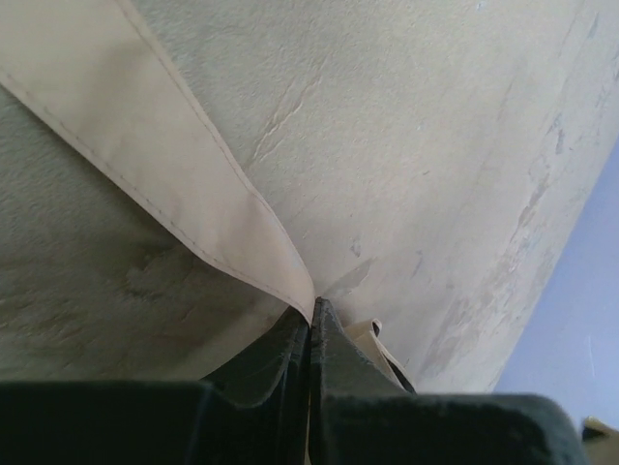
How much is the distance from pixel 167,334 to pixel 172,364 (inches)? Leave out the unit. 0.5
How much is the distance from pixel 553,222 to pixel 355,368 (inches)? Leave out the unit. 18.6
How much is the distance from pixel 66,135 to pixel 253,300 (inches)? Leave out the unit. 3.3
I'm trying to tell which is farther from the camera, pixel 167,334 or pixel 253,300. pixel 253,300
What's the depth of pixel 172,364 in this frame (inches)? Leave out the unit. 5.5
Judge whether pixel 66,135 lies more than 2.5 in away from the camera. yes
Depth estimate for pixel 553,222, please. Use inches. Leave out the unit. 18.3
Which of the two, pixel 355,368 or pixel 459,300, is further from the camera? pixel 459,300
